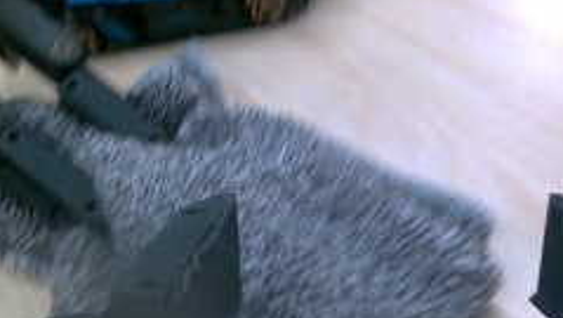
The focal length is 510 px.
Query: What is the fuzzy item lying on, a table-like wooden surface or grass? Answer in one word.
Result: Wood
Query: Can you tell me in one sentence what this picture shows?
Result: A fuzzy grey cloth lies on a pale wooden surface, with black gripper parts around it.
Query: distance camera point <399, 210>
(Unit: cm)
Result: 12.6
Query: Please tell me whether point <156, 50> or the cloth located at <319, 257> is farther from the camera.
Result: point <156, 50>
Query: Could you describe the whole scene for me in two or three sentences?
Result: A fluffy grey cloth is spread across a light wood-grain surface, and the view is somewhat blurry. Black gripper fingers show at the bottom and right edges, while other dark mechanical-looking arms reach in from the left. At the top left there is some dark equipment with a bit of blue on it.
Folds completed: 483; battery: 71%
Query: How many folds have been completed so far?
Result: 483 folds have been completed.
